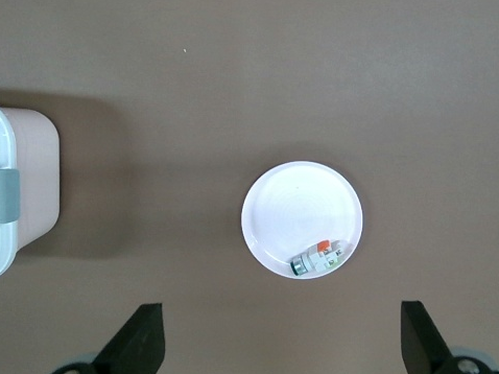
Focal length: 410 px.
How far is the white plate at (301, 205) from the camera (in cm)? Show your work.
Real size ≈ 18.5 cm
Opposite edges: (241, 219), (361, 219)
Size in pixels = 361 − 241 = 120 px
Depth = focal length × real size ÷ size in pixels = 410 × 18.5 ÷ 120 = 63.2 cm
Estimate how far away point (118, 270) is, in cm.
65.0
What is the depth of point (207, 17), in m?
0.596
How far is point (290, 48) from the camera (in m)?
0.601
